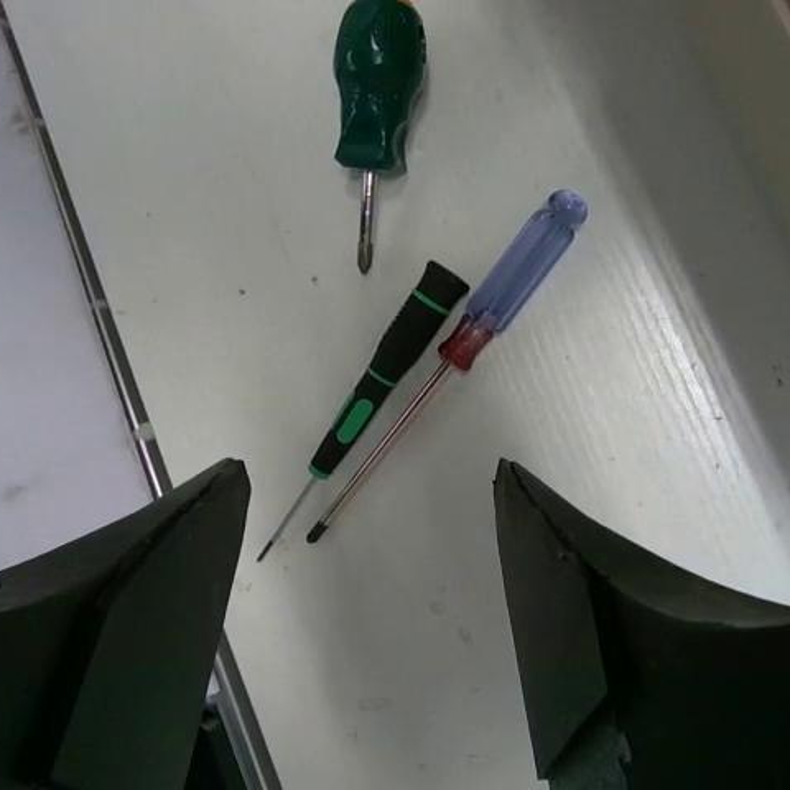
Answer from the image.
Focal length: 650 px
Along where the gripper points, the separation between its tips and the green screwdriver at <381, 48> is 16 centimetres.
